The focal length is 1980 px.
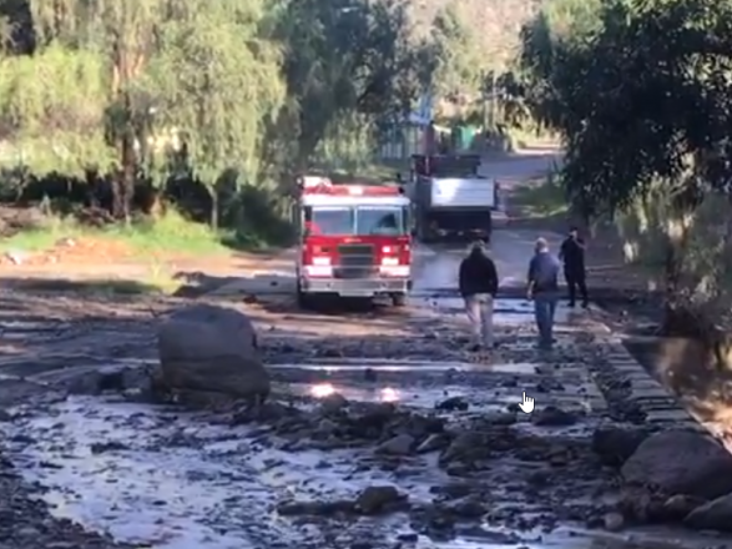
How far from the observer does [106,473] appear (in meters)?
17.2

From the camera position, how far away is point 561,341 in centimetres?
3302

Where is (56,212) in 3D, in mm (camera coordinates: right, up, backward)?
(-9679, 1932, -61924)

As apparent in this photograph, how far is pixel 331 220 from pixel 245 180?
2003 centimetres

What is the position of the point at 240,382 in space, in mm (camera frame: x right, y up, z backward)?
(-1424, -1220, -22384)

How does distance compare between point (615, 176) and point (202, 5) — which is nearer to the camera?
point (615, 176)

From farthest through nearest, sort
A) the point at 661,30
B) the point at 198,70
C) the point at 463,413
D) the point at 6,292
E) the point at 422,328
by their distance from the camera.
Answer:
the point at 198,70 > the point at 6,292 > the point at 422,328 > the point at 463,413 > the point at 661,30

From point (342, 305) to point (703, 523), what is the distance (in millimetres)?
26422

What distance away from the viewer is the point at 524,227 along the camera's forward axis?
7503cm

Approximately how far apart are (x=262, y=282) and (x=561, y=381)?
2221cm

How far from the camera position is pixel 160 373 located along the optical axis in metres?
23.1

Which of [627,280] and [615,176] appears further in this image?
[627,280]

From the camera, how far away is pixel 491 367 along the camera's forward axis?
2784 cm

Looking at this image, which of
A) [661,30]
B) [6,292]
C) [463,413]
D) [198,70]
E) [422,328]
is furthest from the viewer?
[198,70]

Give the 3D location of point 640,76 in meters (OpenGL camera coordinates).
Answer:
(2.16, 1.55, -15.58)

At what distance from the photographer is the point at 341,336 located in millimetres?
34186

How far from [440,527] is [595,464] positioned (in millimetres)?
3765

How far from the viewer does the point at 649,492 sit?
15.4 meters

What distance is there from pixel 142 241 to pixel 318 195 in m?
20.6

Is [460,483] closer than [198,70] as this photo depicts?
Yes

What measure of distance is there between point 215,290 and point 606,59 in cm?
2943

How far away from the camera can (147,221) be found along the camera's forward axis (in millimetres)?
61437

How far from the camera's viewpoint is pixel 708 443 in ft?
53.6
